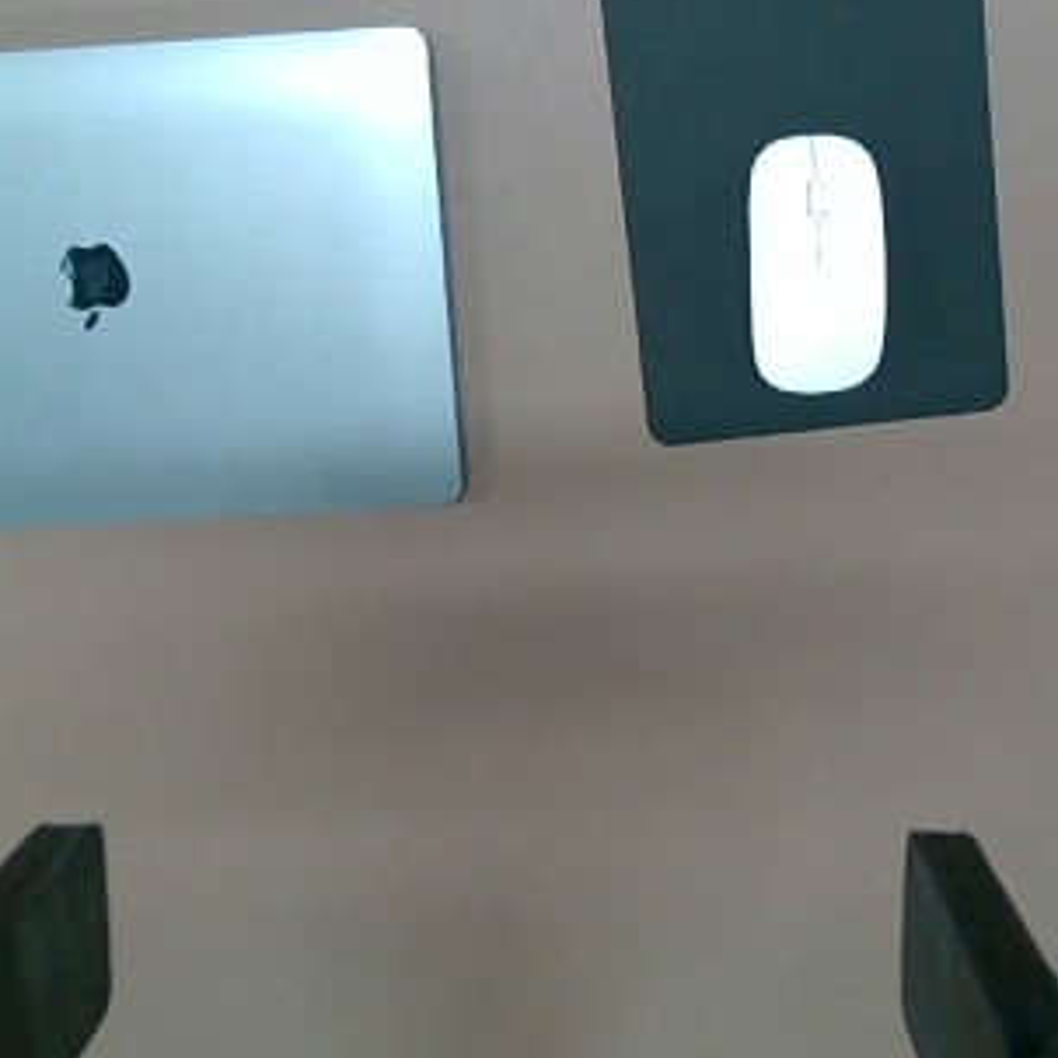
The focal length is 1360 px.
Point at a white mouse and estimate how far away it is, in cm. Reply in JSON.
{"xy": [811, 193], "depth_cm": 58.8}
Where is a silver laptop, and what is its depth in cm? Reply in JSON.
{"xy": [113, 281], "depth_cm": 59.2}
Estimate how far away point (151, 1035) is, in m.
0.66
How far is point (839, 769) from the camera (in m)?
0.64
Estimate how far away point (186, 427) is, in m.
0.60
